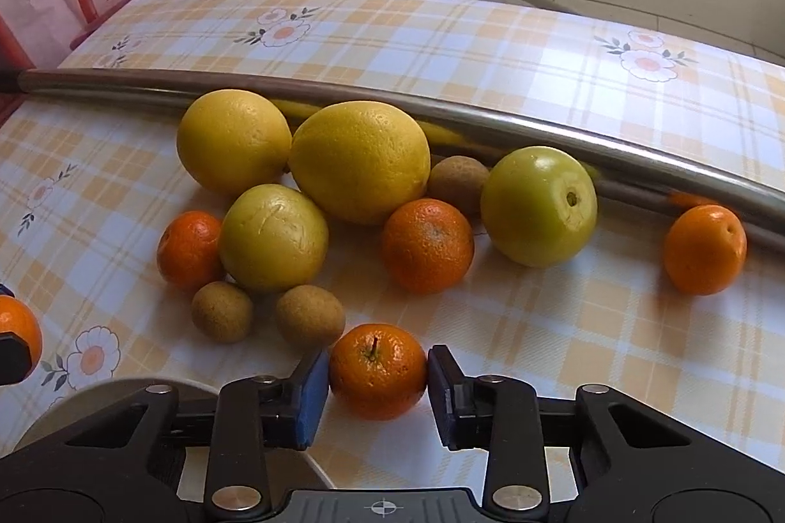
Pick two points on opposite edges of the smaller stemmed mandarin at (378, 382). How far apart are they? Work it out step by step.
Real size ≈ 2.8 cm
Edges: (378, 324), (378, 420)
Size in pixels = 420 - 324 = 96 px
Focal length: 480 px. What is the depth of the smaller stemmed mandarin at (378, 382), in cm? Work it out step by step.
Depth = focal length * real size / size in pixels = 480 * 2.8 / 96 = 14.0 cm
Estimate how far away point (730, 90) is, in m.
0.230
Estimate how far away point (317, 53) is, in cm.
31.4
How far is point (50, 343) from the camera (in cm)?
22.2
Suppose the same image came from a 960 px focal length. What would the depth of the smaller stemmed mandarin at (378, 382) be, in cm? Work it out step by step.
Depth = focal length * real size / size in pixels = 960 * 2.8 / 96 = 28.0 cm
